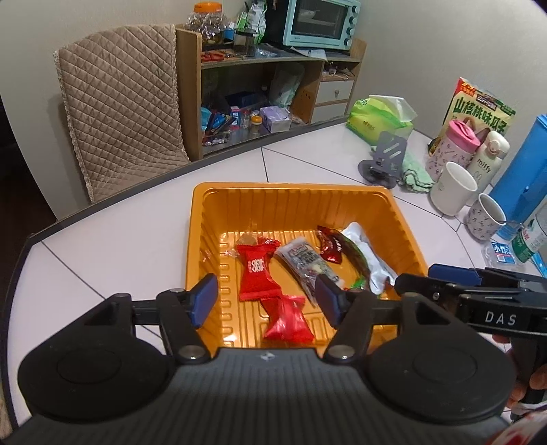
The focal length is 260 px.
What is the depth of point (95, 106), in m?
0.664
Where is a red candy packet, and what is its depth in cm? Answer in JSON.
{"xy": [287, 325], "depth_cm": 23.7}
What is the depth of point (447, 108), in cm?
88.4
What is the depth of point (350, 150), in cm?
53.1
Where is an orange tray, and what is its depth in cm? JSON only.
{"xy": [283, 212], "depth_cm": 34.0}
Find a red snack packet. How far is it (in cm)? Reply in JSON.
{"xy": [257, 281], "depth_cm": 28.1}
